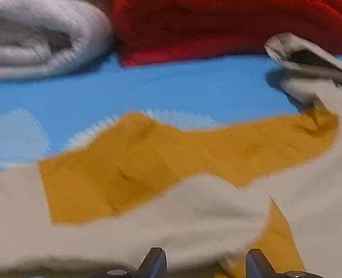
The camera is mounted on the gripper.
camera-to-bed located at (169, 84) distance: 70.8 cm.
the point at (200, 17) compared to the point at (318, 51), nearer: The point at (318, 51).
more remote of the point at (304, 51) and the point at (235, 271): The point at (304, 51).
distance from camera to the point at (313, 24): 75.5 cm.
the point at (305, 182) distance from viewpoint: 37.1 cm.
